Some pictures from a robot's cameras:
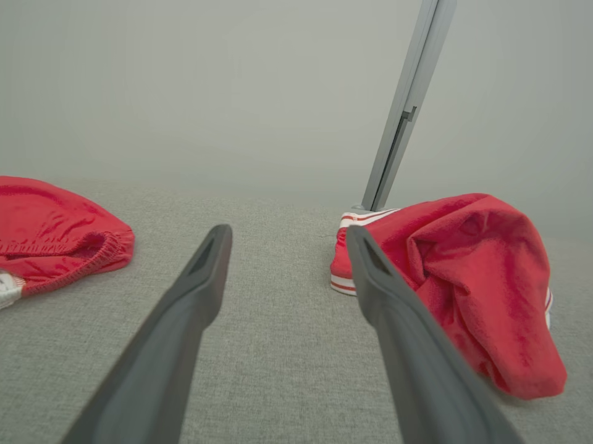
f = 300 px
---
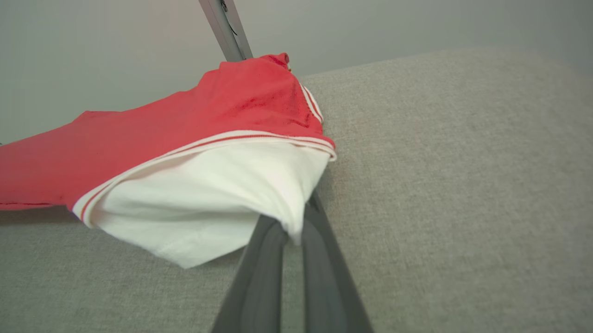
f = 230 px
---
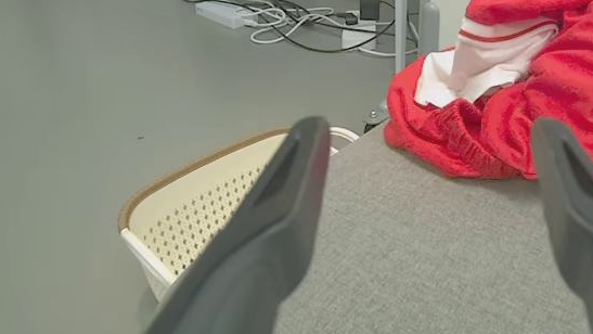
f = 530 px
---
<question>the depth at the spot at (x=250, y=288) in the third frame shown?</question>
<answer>77 mm.</answer>
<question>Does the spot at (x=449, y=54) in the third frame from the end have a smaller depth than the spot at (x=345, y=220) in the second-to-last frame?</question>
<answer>No.</answer>
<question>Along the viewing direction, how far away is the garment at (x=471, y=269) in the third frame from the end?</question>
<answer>229 mm.</answer>
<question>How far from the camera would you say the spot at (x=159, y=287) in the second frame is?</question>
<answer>139 mm.</answer>
